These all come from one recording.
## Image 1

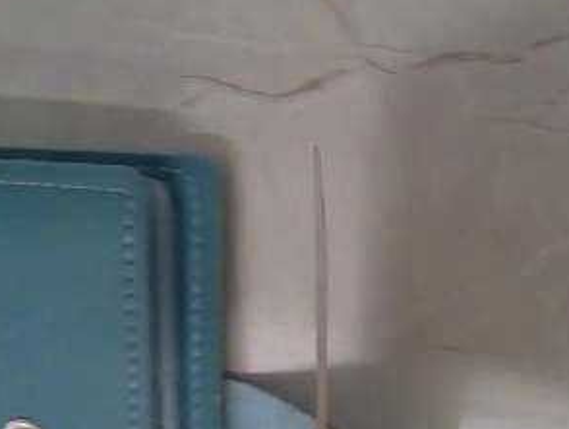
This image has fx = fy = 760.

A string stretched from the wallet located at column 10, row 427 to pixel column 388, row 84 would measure 9.4 cm.
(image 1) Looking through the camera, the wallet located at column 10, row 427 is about 14.3 cm away.
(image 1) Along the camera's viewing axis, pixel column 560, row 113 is 11.8 cm out.
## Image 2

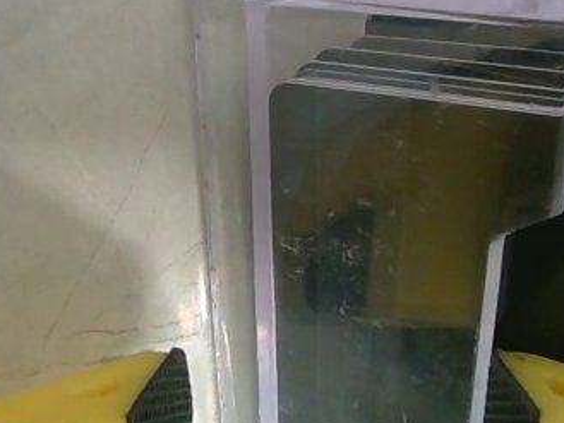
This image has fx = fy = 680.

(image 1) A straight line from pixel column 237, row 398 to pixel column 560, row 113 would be 7.5 cm long.
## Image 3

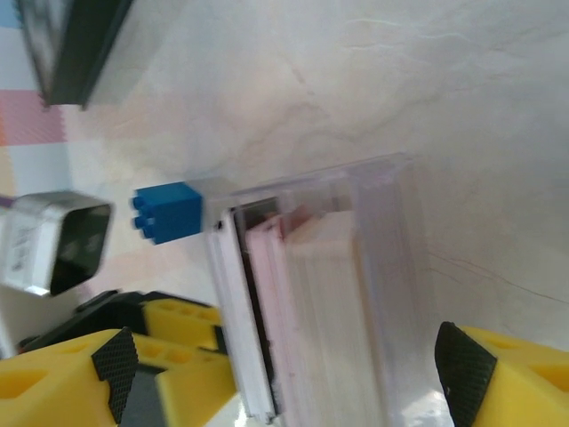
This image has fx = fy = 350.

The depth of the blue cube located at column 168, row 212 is 24.5 cm.
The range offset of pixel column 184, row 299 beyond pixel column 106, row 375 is 13.5 cm.
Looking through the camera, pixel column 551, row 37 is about 9.5 cm away.
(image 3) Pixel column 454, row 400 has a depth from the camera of 8.4 cm.
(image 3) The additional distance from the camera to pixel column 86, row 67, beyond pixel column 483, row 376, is 28.4 cm.
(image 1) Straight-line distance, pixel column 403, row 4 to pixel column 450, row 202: 3.2 cm.
